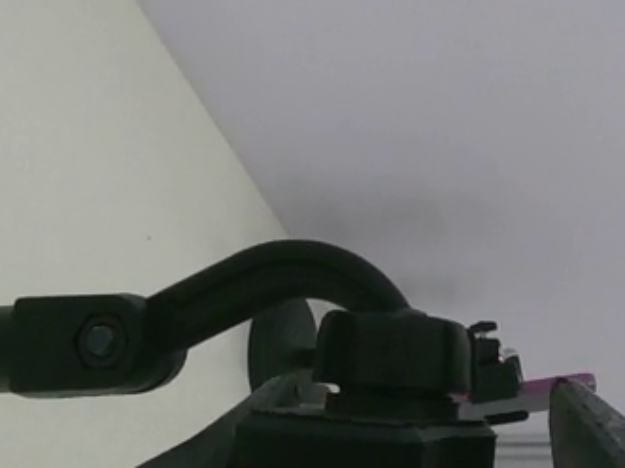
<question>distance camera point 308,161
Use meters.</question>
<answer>0.549 m</answer>
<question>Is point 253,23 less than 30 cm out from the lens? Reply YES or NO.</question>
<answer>NO</answer>
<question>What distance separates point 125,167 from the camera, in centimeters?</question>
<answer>42.1 cm</answer>
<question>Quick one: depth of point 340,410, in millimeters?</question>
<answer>107 mm</answer>
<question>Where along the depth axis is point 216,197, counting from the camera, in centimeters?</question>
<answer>51.8 cm</answer>
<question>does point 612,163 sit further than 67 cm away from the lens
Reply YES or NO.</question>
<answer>NO</answer>
